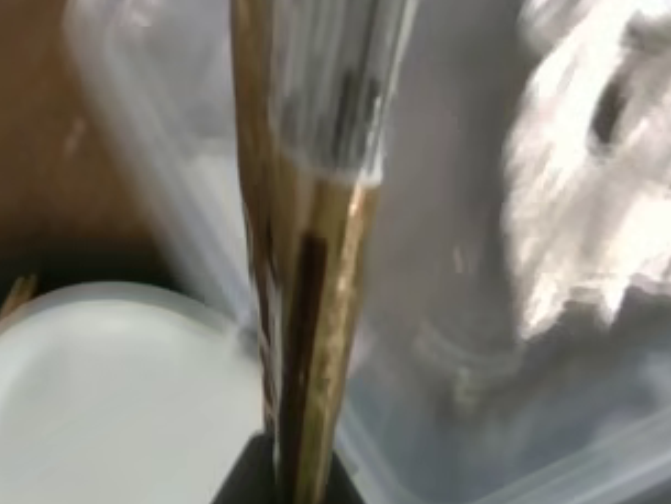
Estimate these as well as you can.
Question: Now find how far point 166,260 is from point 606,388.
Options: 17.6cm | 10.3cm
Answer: 17.6cm

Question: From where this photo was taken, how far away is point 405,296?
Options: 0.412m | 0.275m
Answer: 0.275m

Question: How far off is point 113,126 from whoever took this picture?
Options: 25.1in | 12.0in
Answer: 12.0in

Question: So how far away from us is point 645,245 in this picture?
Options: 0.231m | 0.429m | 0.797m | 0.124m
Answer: 0.231m

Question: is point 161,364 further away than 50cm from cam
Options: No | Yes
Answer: No

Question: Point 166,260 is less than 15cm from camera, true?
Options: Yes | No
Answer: No

